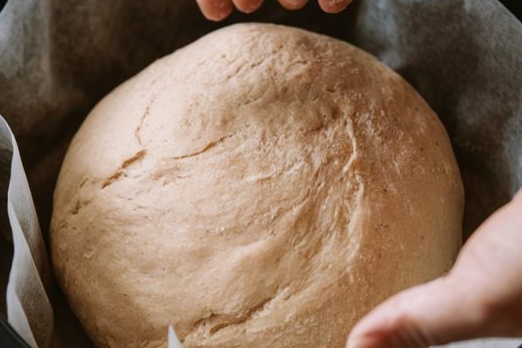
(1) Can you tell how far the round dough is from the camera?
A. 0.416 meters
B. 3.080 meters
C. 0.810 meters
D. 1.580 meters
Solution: C
